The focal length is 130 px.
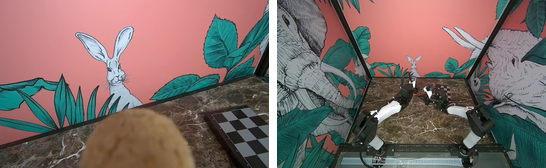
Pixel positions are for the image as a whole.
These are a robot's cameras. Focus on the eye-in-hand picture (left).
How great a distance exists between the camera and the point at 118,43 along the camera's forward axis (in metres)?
0.402

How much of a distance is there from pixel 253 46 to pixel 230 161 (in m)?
0.483

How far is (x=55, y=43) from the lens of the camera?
14.28 inches

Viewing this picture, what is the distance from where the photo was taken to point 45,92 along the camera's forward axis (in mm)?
424

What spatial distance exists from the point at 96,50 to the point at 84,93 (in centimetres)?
15.6

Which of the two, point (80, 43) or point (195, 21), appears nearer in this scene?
point (80, 43)

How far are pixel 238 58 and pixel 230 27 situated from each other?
160 mm

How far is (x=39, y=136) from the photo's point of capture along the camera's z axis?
481 mm

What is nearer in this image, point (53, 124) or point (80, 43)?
point (80, 43)

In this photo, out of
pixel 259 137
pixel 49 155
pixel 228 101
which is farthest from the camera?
pixel 228 101

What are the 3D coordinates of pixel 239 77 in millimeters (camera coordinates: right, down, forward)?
(494, -27, 578)

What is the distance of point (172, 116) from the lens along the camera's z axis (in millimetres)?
449

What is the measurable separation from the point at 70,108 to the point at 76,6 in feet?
1.035

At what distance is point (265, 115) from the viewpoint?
1.315ft

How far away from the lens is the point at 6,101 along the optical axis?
0.408 meters

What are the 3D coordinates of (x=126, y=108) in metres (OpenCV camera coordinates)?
(-0.031, 0.095, 0.537)

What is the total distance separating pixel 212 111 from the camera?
40.8 centimetres
